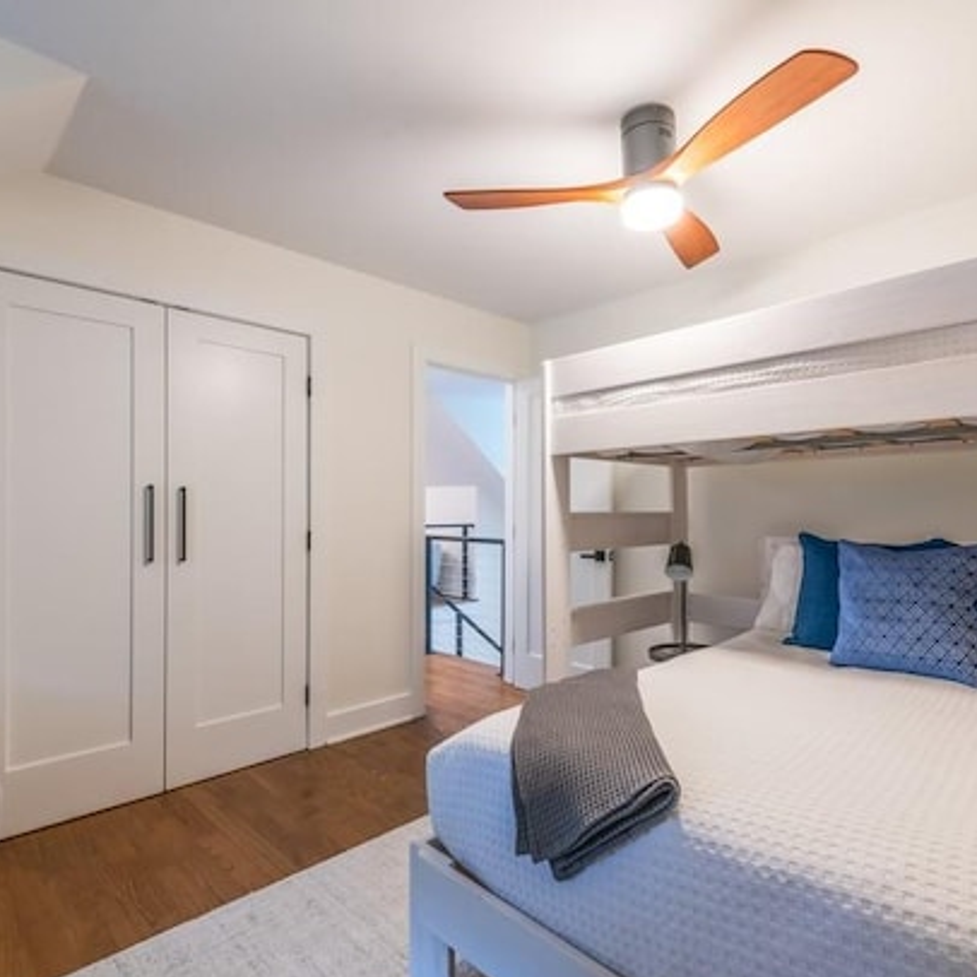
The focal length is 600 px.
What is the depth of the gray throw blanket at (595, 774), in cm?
99.7
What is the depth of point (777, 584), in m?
2.32
